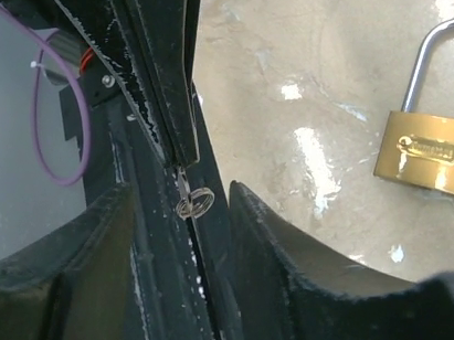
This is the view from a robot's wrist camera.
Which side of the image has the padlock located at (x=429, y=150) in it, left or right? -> right
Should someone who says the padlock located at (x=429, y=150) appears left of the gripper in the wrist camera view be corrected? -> yes
